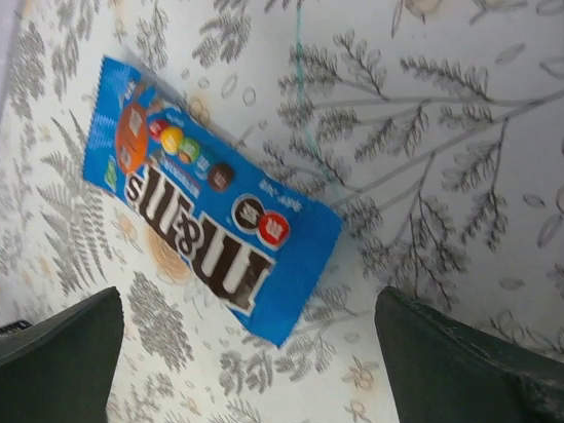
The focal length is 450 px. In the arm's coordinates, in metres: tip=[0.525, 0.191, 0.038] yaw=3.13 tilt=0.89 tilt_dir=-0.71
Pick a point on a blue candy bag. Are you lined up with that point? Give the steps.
Blue candy bag: at (249, 232)
Where the gripper would land if lowered vertically: (281, 282)
Error right in the picture ≈ -0.012 m
Error up in the picture ≈ 0.017 m
Picture right, in the arm's axes = (cos(yaw), sin(yaw)) = (cos(3.13), sin(3.13)) = (-1.000, 0.012)
Picture up, in the arm's axes = (-sin(yaw), cos(yaw)) = (-0.012, -1.000)
Move = error right × picture right + error up × picture up = -0.012 × (-1.000, 0.012) + 0.017 × (-0.012, -1.000) = (0.012, -0.017) m
New position = tip + move = (0.525, 0.191) + (0.012, -0.017) = (0.537, 0.174) m
Length of the move = √(0.012² + (-0.017)²) = 0.021 m
Lined up (within 0.02 m)? 0.021 ≥ 0.02, so no
